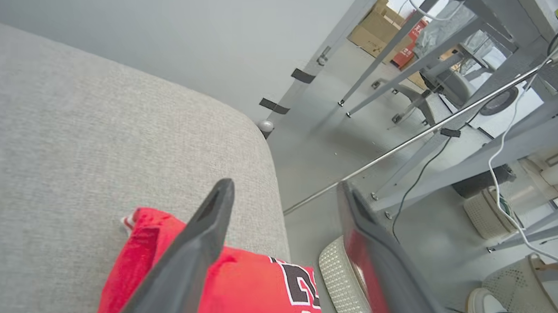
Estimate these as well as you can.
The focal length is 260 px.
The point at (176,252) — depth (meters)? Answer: Roughly 0.069 meters from the viewpoint.
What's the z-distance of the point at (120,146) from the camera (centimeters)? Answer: Approximately 23.7 centimeters.
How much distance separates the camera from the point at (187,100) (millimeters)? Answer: Looks like 340 millimeters.
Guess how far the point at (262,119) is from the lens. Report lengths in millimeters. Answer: 611 millimeters from the camera.
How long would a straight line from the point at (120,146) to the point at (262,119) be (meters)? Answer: They're about 0.397 meters apart.
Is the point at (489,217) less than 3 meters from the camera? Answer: yep
